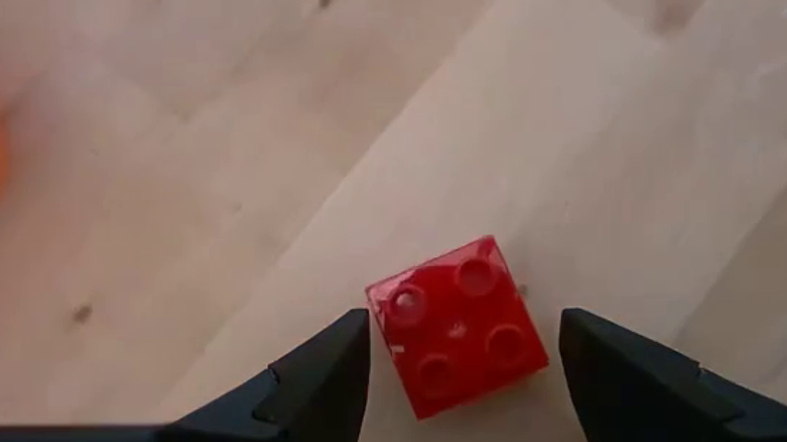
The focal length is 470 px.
The real width of the small red square brick @ (x=457, y=326) is roughly 3.1 cm.
The photo places the small red square brick @ (x=457, y=326) at a depth of 9.9 cm.
